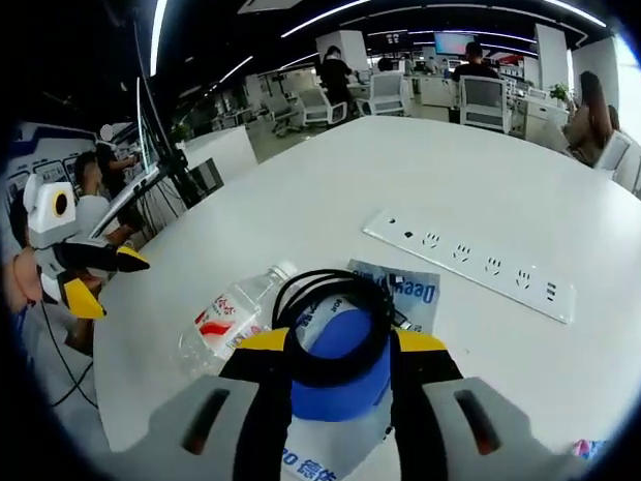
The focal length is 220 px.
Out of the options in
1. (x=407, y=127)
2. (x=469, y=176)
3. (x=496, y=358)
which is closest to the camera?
(x=496, y=358)

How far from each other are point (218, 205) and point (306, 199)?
9.28 inches

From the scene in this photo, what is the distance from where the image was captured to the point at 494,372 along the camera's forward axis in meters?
0.112

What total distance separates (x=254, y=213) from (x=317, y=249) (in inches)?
6.98

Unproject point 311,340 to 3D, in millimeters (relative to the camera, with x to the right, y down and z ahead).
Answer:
(-9, 89, 180)

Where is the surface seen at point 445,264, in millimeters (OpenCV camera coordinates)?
(135, 27, 211)

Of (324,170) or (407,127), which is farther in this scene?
(407,127)

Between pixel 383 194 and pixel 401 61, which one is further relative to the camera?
pixel 401 61

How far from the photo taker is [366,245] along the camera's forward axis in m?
0.265

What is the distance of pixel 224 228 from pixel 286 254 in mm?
174

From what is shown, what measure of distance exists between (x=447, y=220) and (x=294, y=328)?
0.758 feet

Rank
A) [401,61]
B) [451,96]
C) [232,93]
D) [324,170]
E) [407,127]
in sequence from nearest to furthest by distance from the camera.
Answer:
[324,170] → [407,127] → [401,61] → [451,96] → [232,93]

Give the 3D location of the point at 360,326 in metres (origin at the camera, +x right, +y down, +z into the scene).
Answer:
(0.034, 0.075, 0.177)

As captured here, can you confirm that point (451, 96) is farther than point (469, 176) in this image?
Yes

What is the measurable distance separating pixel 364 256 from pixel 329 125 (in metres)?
2.991

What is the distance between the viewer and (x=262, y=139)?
4348mm

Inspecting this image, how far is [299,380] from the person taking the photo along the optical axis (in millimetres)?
152

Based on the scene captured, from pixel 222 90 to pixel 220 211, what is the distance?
18.325ft

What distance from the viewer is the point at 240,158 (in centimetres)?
181.1

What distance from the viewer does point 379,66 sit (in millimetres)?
2174

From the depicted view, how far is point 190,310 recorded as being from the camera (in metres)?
0.253

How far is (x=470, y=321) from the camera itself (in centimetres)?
15.6

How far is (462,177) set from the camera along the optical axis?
32.1cm
